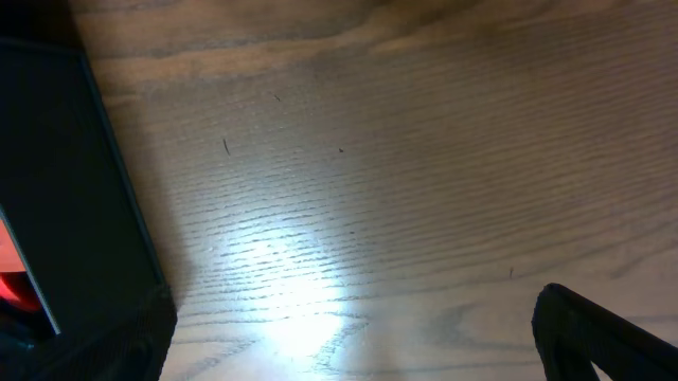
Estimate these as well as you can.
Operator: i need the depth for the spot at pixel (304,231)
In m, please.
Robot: 0.231 meters
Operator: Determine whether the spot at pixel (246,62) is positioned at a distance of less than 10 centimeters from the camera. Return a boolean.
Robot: False
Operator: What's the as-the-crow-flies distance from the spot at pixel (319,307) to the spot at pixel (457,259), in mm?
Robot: 103 millimeters
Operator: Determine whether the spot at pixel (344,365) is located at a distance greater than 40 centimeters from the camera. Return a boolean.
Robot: False
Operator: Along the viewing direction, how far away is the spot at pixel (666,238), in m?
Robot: 0.236 meters
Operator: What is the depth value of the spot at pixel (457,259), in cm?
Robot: 23.8 centimeters
